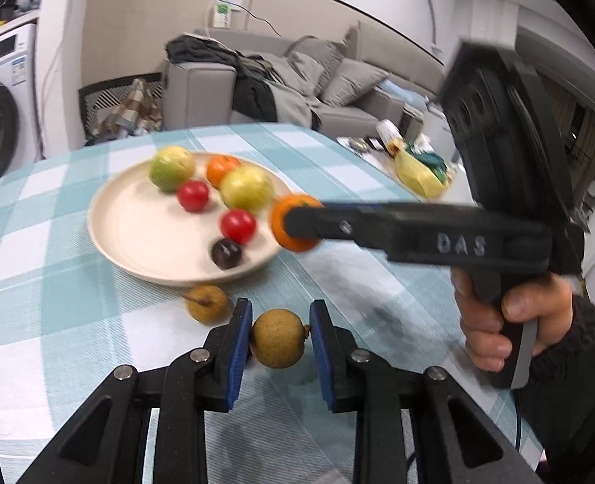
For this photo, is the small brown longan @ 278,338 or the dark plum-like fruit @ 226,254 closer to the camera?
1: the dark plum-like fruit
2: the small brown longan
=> 2
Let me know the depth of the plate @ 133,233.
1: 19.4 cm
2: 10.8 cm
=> 1
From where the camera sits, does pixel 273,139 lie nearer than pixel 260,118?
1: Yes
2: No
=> 1
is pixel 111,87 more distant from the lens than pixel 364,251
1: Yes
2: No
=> 1
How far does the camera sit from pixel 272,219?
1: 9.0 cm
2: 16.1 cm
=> 2
